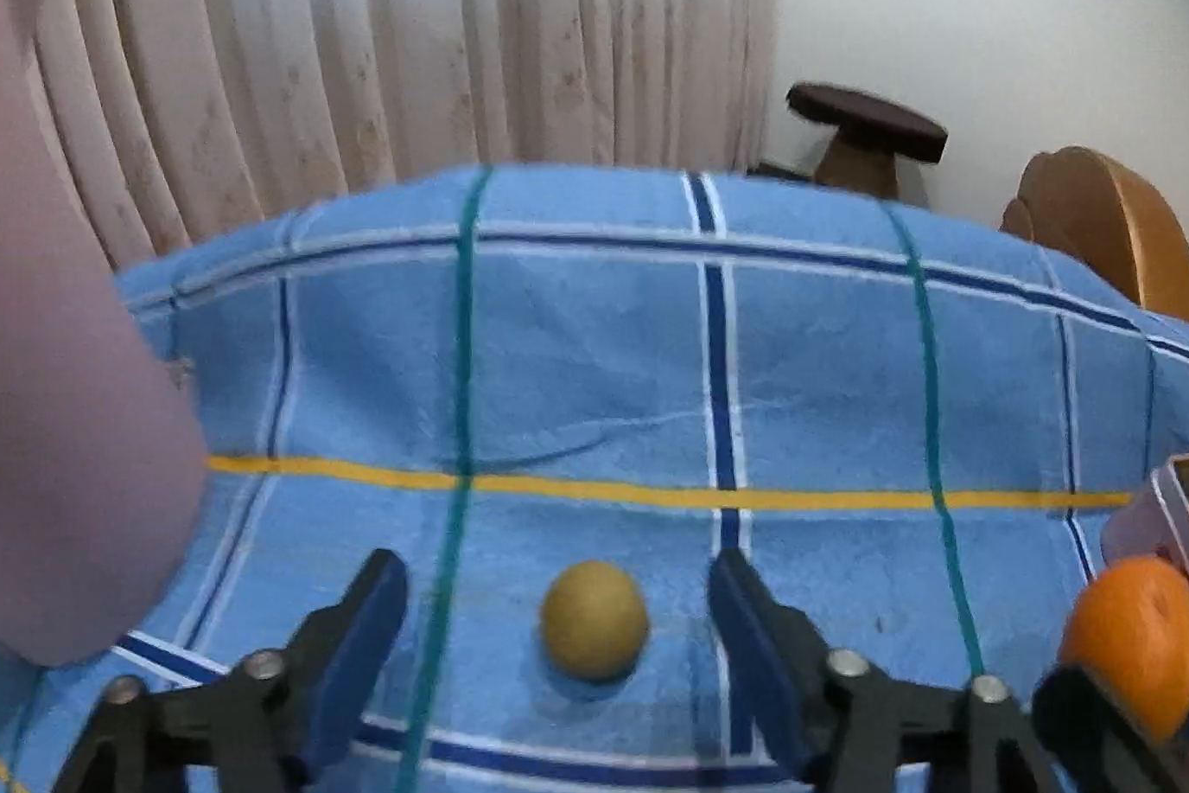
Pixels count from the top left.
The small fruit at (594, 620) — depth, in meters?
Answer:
I'd estimate 0.112 m.
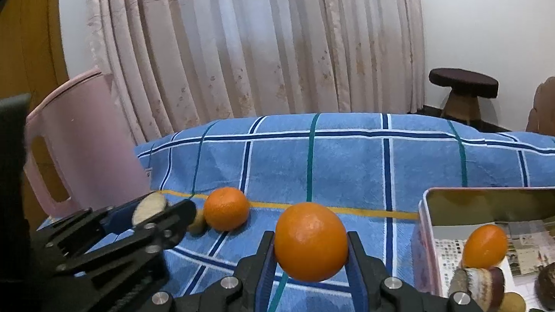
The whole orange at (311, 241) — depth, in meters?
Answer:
I'd estimate 0.098 m.
